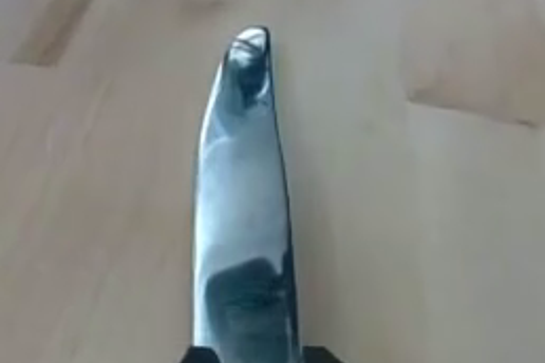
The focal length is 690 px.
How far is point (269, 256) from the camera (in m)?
0.101
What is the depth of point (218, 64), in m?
0.141
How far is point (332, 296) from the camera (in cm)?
10.5
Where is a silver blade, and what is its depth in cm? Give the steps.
Position in the image: (243, 233)
Endpoints: (198, 219), (288, 212)
Apparent size = √((288 − 198)² + (219 − 212)²) = 90 px
Actual size ≈ 1.4 cm
Distance from the camera = focal length × actual size / apparent size = 690 × 1.4 / 90 = 10.7 cm
